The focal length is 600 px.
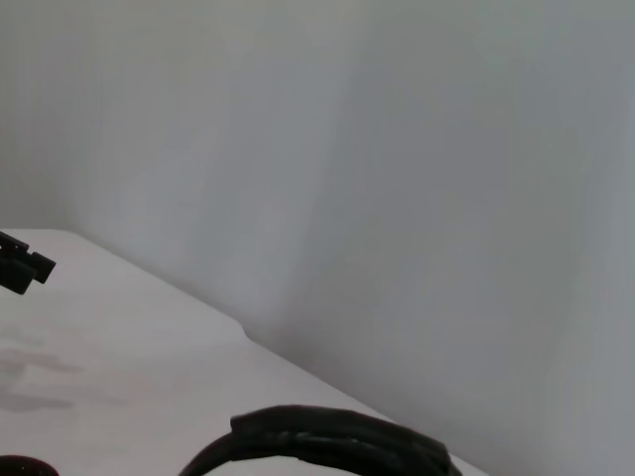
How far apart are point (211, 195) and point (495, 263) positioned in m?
0.375

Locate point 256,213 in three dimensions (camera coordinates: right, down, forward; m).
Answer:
(-0.079, -0.030, 0.700)

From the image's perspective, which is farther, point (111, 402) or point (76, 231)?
point (76, 231)

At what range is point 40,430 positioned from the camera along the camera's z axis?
402 mm

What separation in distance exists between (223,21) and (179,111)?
13.0 cm

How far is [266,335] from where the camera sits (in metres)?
0.693

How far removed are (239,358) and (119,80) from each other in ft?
1.546

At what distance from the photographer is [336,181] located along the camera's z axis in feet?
2.048

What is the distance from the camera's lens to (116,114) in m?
0.864

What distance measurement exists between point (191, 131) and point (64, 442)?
0.459m

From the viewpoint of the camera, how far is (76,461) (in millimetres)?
378

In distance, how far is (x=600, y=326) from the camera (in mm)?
465

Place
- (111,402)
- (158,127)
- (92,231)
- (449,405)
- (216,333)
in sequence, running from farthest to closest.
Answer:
(92,231) > (158,127) > (216,333) > (449,405) > (111,402)

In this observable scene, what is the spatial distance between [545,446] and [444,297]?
14.6 cm

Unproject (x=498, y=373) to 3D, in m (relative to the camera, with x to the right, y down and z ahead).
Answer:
(0.150, 0.115, 0.520)

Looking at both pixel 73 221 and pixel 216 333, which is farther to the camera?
pixel 73 221

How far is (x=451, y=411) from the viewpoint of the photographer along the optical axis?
0.549 metres

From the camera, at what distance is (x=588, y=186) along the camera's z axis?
0.467m

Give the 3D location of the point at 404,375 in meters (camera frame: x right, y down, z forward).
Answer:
(0.077, 0.131, 0.580)

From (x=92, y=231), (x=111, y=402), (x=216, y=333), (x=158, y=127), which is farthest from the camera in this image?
(x=92, y=231)

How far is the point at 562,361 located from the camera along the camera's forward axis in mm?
486

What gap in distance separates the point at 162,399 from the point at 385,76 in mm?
355

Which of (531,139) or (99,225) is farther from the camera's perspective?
(99,225)
